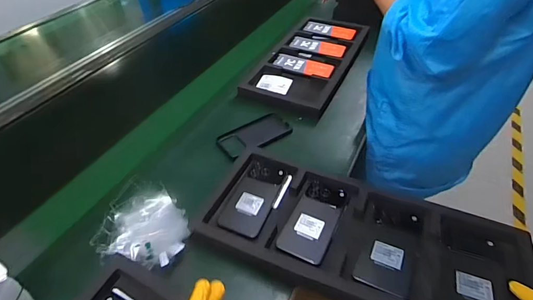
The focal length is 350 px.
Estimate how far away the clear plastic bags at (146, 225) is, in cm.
58.8
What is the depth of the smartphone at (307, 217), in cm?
58.1
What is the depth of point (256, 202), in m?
0.622
